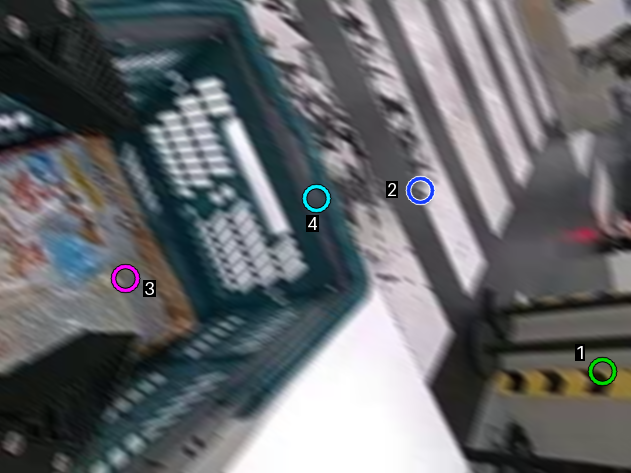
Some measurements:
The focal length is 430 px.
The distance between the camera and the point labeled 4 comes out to 0.27 meters.
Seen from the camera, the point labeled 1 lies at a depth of 2.17 meters.
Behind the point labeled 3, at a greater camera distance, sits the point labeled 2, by 2.10 meters.
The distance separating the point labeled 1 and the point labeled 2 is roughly 1.25 meters.
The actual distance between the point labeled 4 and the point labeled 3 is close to 0.14 meters.
